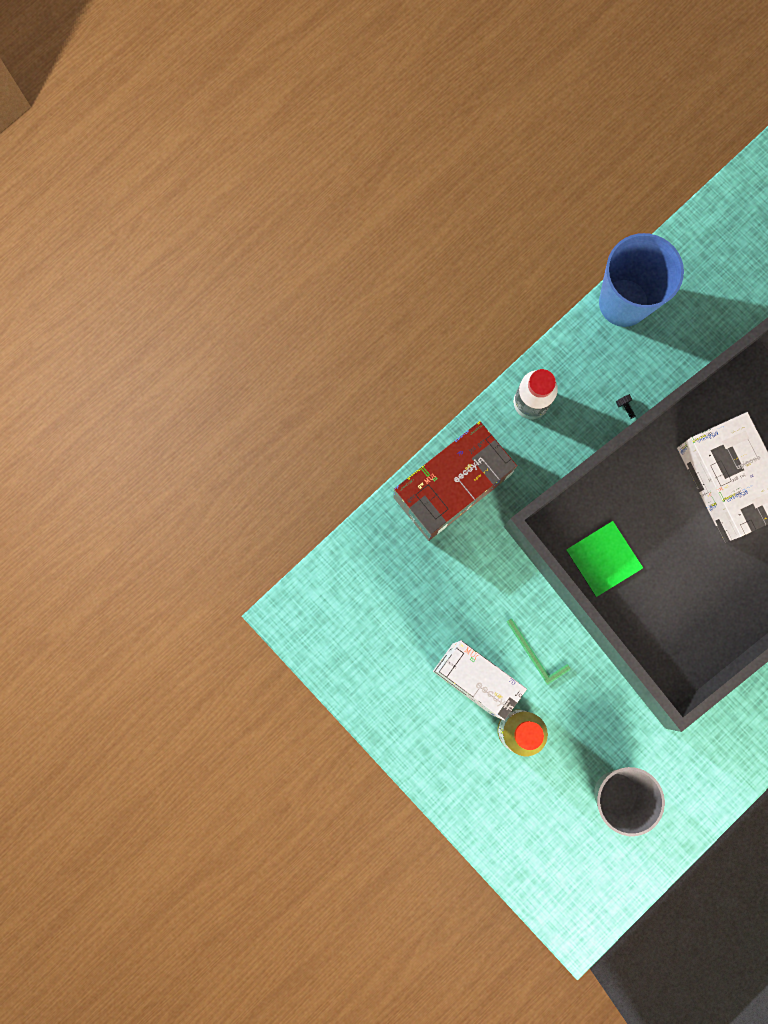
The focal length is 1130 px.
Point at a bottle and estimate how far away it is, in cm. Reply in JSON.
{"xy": [535, 394], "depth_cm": 127.5}
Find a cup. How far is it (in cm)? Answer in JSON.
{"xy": [639, 278], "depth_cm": 136.8}
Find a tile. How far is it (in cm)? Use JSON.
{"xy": [604, 559], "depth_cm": 133.3}
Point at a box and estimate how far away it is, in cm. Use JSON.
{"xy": [479, 680], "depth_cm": 116.8}
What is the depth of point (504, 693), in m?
1.166
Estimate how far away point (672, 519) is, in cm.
134.3
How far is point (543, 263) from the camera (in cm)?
229.0
